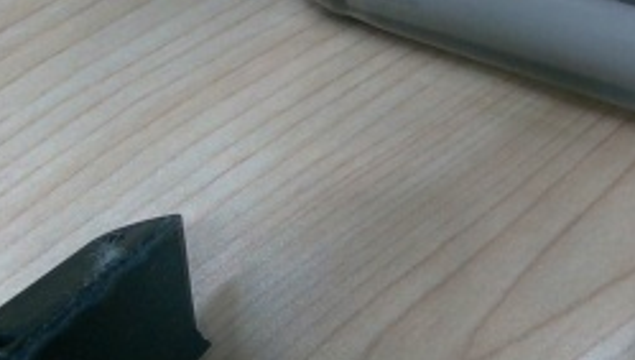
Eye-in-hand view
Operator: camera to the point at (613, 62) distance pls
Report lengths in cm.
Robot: 9.9cm
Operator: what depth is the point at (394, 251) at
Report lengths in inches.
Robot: 4.0in
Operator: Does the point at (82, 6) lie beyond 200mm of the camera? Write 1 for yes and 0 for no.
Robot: 0
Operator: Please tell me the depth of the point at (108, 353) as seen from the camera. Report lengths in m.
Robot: 0.070m
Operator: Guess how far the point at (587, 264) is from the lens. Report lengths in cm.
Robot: 9.6cm
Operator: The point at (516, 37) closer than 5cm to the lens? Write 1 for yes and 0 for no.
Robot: 0
